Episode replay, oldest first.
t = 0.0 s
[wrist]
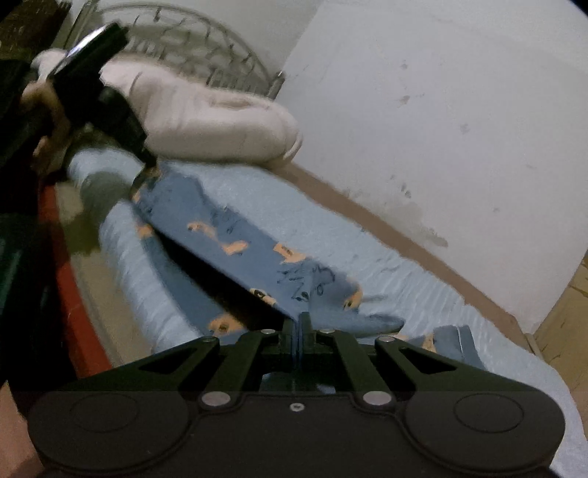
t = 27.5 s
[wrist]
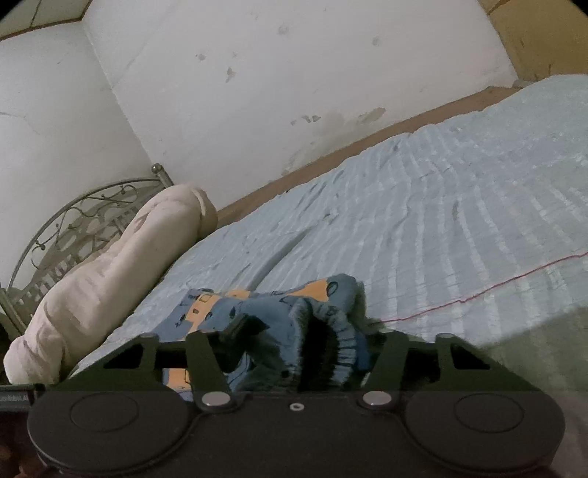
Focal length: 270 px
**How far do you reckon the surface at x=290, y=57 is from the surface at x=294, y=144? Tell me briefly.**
Roughly 0.50 m in a straight line.

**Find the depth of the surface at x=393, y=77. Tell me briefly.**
Looks like 1.06 m.

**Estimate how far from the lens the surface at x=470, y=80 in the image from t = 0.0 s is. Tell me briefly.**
That's 1.12 m.

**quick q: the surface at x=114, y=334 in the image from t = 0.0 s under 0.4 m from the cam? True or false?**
true

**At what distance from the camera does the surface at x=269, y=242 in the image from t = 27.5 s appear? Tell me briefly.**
It's 0.42 m away.

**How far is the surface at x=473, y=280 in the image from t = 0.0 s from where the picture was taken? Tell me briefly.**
Depth: 1.28 m.

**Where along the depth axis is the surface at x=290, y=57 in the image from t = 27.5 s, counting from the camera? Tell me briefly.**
Depth: 1.16 m.

